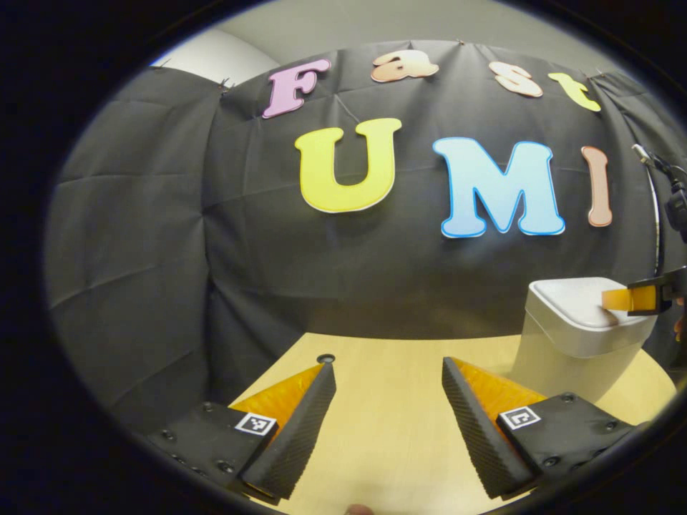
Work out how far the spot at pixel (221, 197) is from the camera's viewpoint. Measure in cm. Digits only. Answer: 81.0
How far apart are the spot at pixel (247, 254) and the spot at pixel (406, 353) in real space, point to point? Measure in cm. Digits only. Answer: 67.3
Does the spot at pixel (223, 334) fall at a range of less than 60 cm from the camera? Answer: no
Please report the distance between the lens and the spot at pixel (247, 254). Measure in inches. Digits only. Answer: 32.2
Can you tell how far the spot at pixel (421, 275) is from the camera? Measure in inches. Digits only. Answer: 24.7
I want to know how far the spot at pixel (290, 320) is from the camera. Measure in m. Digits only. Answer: 0.826
